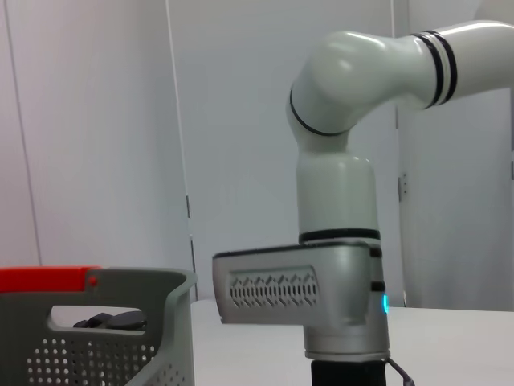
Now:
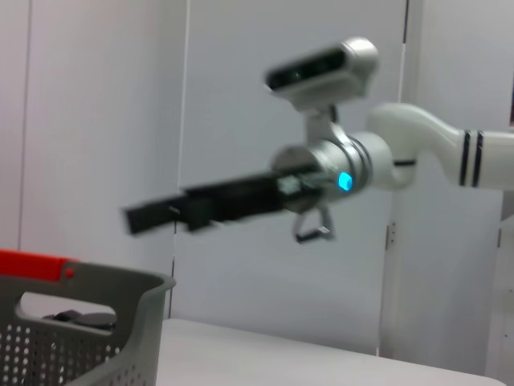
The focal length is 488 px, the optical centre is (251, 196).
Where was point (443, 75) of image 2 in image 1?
[433, 14]
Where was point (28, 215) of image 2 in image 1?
[42, 228]
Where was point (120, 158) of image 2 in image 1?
[121, 154]
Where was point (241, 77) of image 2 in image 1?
[228, 50]
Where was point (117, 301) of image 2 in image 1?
[144, 303]
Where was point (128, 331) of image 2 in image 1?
[160, 329]
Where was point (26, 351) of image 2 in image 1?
[65, 361]
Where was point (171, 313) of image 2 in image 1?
[198, 297]
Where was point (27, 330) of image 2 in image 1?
[63, 342]
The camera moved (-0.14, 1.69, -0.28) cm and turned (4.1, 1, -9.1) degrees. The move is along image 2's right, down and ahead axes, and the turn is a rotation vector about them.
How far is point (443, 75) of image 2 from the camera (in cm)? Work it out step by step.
Same point in image 1: (433, 14)
Lens distortion: small
Without the rotation = (433, 14) rotated by (-4.1, -1, 9.1) degrees = (443, 83)
Parallax in y = 83 - 75 = 8 px, too small to triangulate
Estimated depth: about 86.2 cm
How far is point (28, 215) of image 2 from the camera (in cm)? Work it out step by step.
Same point in image 1: (42, 228)
Lens distortion: small
Without the rotation = (42, 228) rotated by (-4.1, -1, 9.1) degrees = (26, 229)
Parallax in y = 229 - 215 = 14 px
Pixels from centre = 229 - 196 = 33 px
Depth = (focal length * move down - pixels from centre * move ahead) / parallax = (488 * 1.69 - 33 * (-0.28)) / 14 = (824.72 - (-9.24)) / 14 = 833.96 / 14 = 59.6 cm
